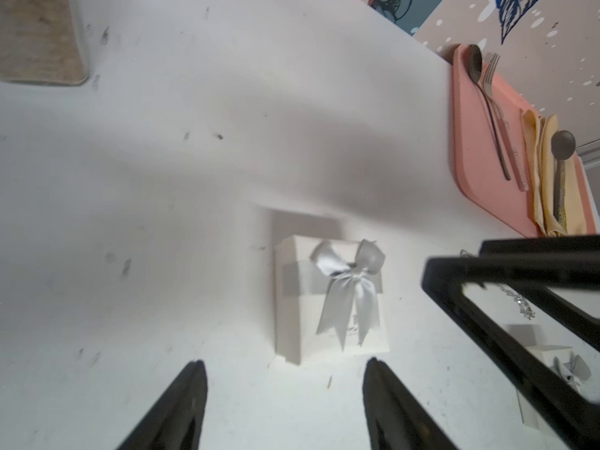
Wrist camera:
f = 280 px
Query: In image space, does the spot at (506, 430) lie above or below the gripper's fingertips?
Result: below
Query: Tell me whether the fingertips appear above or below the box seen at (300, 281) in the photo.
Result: below
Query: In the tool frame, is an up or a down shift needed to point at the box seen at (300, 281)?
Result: down
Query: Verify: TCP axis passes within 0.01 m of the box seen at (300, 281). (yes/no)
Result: no
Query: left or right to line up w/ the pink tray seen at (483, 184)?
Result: right
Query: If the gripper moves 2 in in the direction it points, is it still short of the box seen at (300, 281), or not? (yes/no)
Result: yes
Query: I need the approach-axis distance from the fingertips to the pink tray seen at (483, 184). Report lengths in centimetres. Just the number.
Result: 29.5
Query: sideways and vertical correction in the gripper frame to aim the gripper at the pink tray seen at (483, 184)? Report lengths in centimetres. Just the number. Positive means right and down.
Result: 27.5, 4.6
